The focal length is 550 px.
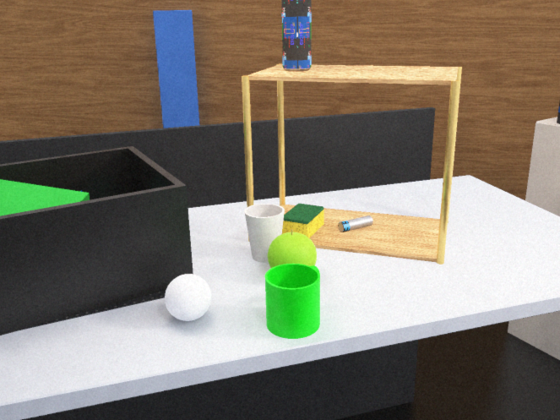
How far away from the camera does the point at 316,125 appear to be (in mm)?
1489

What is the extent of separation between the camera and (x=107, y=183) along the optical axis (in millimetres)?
1084

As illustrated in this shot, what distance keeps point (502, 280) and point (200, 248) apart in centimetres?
53.1

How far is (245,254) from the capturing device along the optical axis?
1.014 metres

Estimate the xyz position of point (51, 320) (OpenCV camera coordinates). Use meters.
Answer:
(-0.334, 0.162, 0.813)

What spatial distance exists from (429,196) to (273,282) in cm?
62.5

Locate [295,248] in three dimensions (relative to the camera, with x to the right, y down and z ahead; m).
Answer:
(0.024, 0.062, 0.881)

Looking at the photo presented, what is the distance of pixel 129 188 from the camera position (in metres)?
1.108

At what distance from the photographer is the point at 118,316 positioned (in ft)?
2.701

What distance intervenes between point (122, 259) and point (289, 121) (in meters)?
0.745

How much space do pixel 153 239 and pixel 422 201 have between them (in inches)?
26.13

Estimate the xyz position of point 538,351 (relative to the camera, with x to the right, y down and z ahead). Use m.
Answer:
(1.019, 0.556, 2.195)

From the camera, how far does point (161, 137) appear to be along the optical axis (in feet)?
4.529

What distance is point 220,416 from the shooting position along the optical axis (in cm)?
172.1

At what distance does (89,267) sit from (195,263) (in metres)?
0.213

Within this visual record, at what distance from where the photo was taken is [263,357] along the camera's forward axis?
2.407ft

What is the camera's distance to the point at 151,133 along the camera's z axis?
1.370 metres
